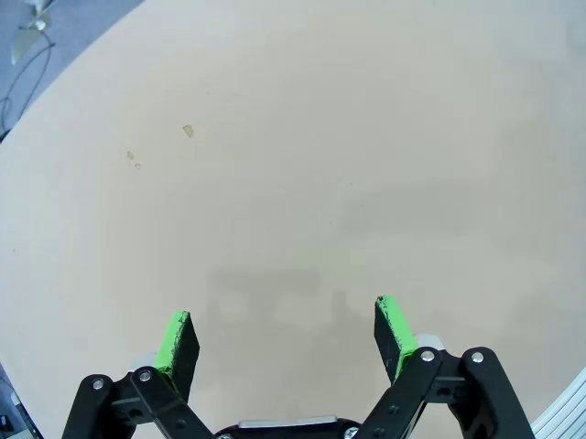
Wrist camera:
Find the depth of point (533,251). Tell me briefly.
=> It's about 22.6 cm away.
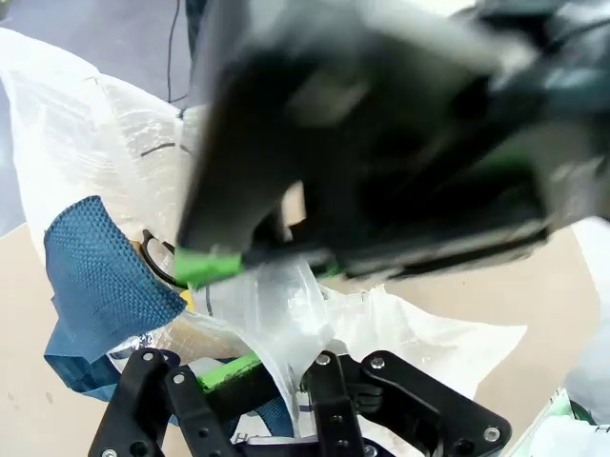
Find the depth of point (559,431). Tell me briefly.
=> It's about 48.4 cm away.
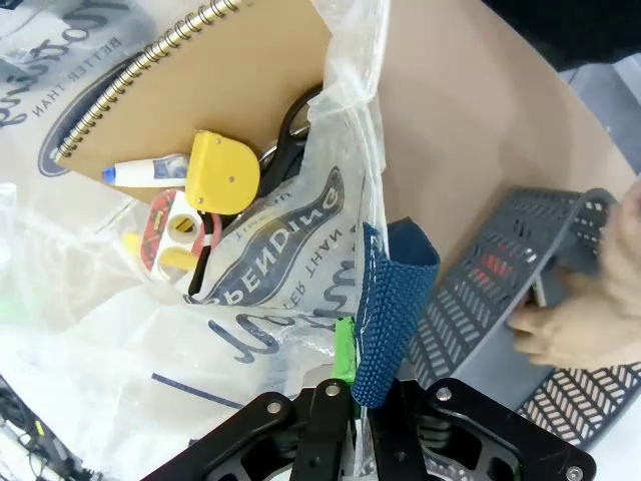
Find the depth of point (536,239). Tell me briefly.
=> It's about 22.6 cm away.
